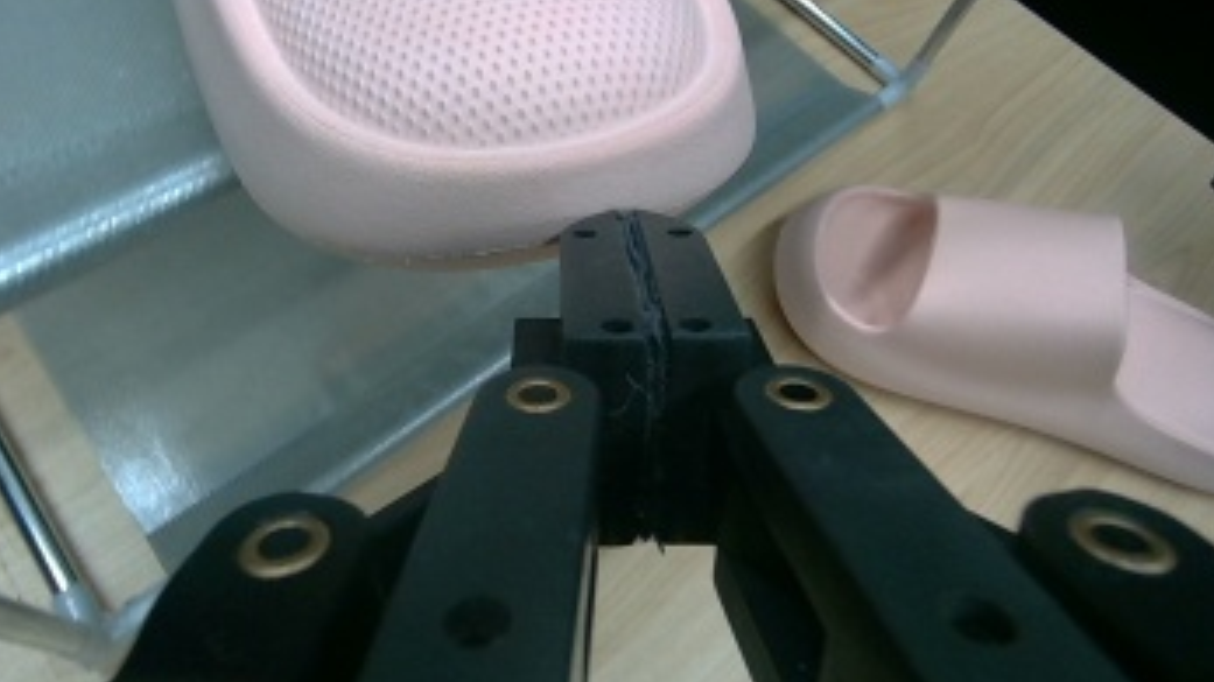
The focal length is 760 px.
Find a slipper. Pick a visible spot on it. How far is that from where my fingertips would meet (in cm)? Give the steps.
Where the fingertips would meet: pixel (607, 264), depth ≈ 10.8 cm
Slipper: pixel (967, 302), depth ≈ 31.1 cm
Forward = object depth - fingertip depth = 31.1 - 10.8 = 20.3 cm
Right of the fingertips ≈ 15.7 cm
Down from the fingertips ≈ 0.6 cm
Straight-line distance = √(forward² + right² + down²) = √(20.3² + 15.7² + 0.6²) = 25.7 cm
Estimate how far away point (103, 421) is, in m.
0.291
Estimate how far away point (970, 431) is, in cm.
34.7
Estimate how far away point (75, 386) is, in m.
0.296
